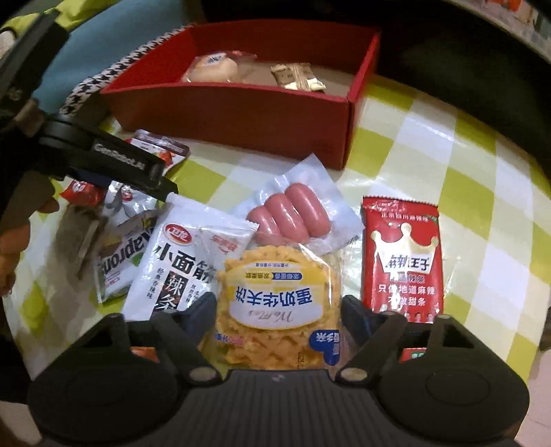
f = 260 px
1. Determine whether the nut bar wrapper at (116, 261) or the red crown-printed packet at (403, 261) is closer to the camera. Reply in plain English.
Between the nut bar wrapper at (116, 261) and the red crown-printed packet at (403, 261), the one closer to the camera is the red crown-printed packet.
2. Tell which is farther away: the sausage pack at (293, 213) or the yellow waffle pack at (275, 292). Reply in plain English.
Of the sausage pack at (293, 213) and the yellow waffle pack at (275, 292), the camera is farther from the sausage pack.
3. The white spicy-strip pack at (172, 261) — depth (inches)? Round it. Reply in plain English.
The estimated depth of the white spicy-strip pack at (172, 261) from the camera is 6 inches.
4. How much distance separates the camera from the spot at (85, 277) (inches)? Round it. Reply in plain English.
Looking through the camera, the spot at (85, 277) is about 8 inches away.
5. whether the spot at (271, 167) is farther from the viewer than the spot at (160, 304)
(Y/N)
Y
6. Measure the straight-line distance from the nut bar wrapper at (116, 261) to the spot at (271, 167). In inches, please. Round it. Reply in plain English.
A straight line from the nut bar wrapper at (116, 261) to the spot at (271, 167) would be 6 inches long.
7. What distance is there between the yellow waffle pack at (275, 292) and the sausage pack at (293, 213) (inches)? Round it. Reply in plain English.
The Euclidean distance from the yellow waffle pack at (275, 292) to the sausage pack at (293, 213) measures 3 inches.
